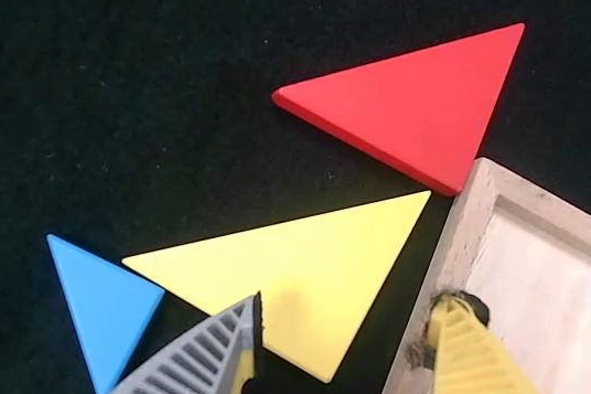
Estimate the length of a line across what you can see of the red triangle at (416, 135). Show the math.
Physical size: about 4.3 cm
Opposite edges: (396, 57), (431, 188)
Size in the image = sqrt((431 - 396)^2 + (188 - 57)^2) = 136 px
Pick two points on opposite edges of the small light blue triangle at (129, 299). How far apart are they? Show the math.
Physical size: about 2.4 cm
Opposite edges: (72, 317), (162, 289)
Size in the image = sqrt((162 - 72)^2 + (317 - 289)^2) = 94 px
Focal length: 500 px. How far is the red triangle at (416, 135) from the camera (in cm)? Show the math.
Depth = focal length * physical size / size in the image = 500 * 4.3 / 136 = 15.8 cm
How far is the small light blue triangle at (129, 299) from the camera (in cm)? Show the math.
Depth = focal length * physical size / size in the image = 500 * 2.4 / 94 = 12.8 cm
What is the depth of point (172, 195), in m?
0.148
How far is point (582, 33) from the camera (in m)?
0.184
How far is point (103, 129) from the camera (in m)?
0.146
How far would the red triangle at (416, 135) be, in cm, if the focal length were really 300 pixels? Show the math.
Depth = focal length * physical size / size in the image = 300 * 4.3 / 136 = 9.5 cm
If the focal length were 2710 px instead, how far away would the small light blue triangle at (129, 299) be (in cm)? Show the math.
Depth = focal length * physical size / size in the image = 2710 * 2.4 / 94 = 69.2 cm
